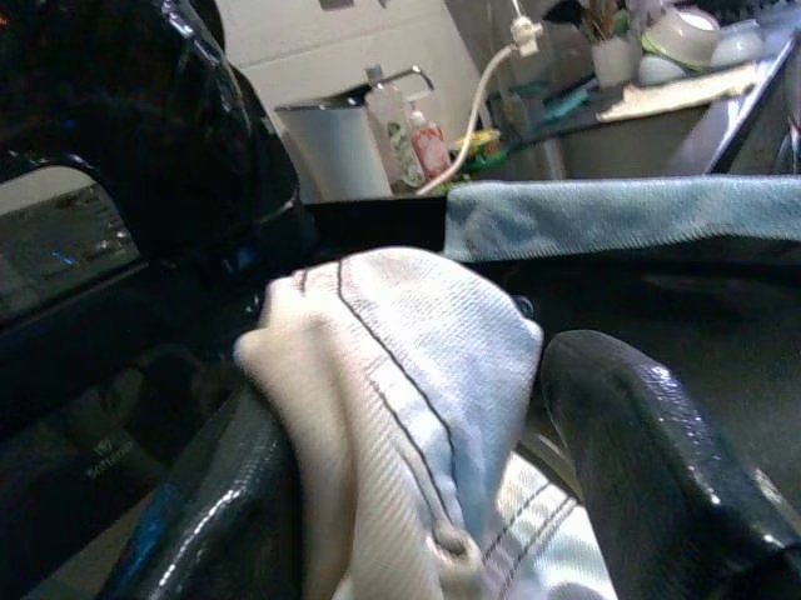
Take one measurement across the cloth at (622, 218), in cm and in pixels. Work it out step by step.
Actual size ≈ 3.3 cm
Opposite edges: (620, 181), (624, 248)
Apparent size = √((624 - 620)² + (248 - 181)²) = 67 px
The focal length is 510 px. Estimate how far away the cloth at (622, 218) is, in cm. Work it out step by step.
Distance from the camera = focal length · actual size / apparent size = 510 · 3.3 / 67 = 25.1 cm
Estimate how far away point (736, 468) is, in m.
0.06
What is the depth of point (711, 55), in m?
0.96
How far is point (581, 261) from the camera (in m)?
0.26
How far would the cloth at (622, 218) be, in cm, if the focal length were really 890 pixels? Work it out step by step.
Distance from the camera = focal length · actual size / apparent size = 890 · 3.3 / 67 = 43.8 cm
